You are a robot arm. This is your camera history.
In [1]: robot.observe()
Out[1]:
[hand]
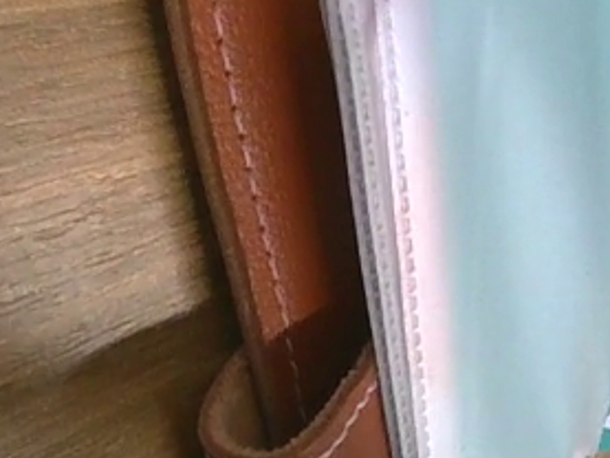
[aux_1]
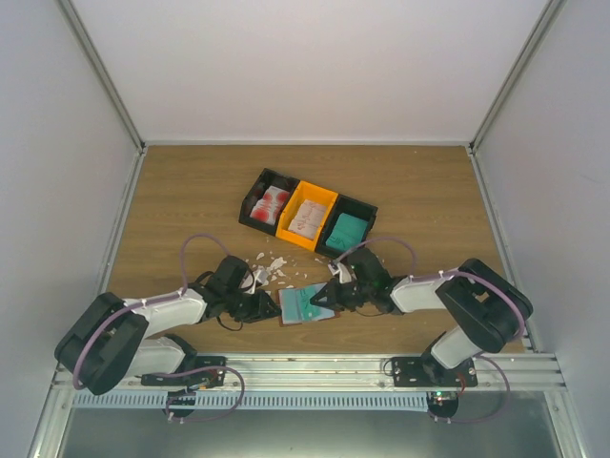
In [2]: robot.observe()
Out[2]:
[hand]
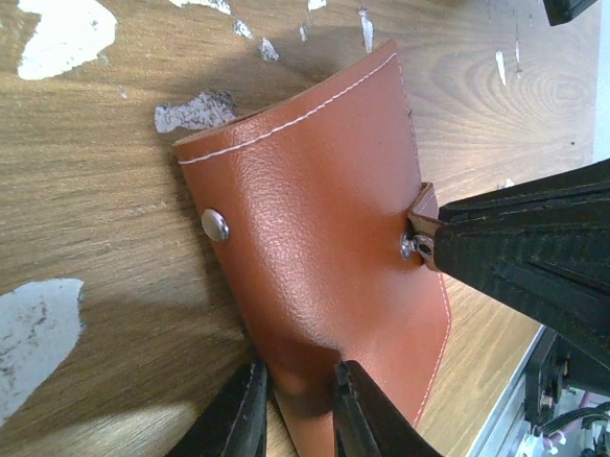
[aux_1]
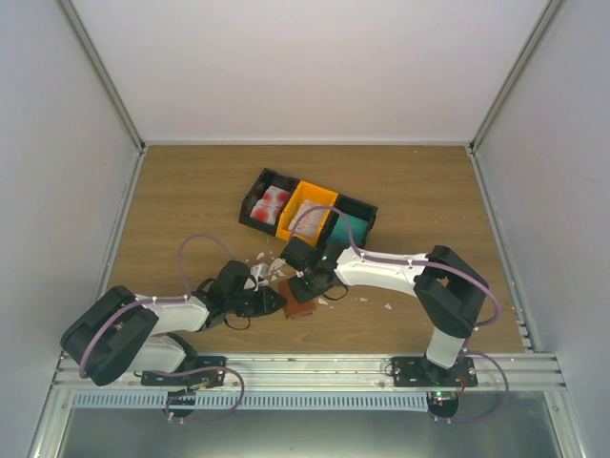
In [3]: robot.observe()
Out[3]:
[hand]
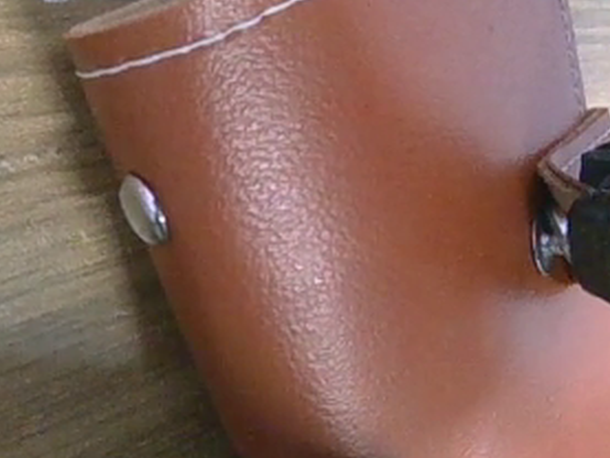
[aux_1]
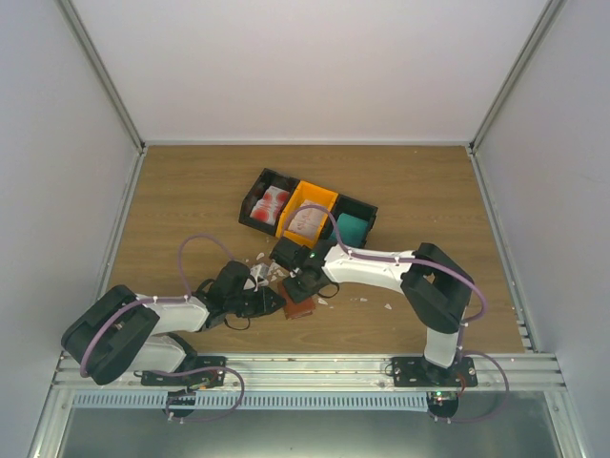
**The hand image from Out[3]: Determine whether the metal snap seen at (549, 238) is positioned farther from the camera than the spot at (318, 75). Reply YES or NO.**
YES

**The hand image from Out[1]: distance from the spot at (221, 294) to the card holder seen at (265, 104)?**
The spot at (221, 294) and the card holder seen at (265, 104) are 0.8 inches apart.

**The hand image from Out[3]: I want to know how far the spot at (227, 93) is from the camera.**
The depth of the spot at (227, 93) is 2.9 inches.

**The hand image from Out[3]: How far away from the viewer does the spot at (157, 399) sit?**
Relative to the camera, the spot at (157, 399) sits at a depth of 3.5 inches.

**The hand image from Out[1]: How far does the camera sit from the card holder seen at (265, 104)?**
The camera is separated from the card holder seen at (265, 104) by 3.0 inches.

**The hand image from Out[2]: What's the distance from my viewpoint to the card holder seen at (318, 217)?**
Relative to the camera, the card holder seen at (318, 217) sits at a depth of 3.4 inches.

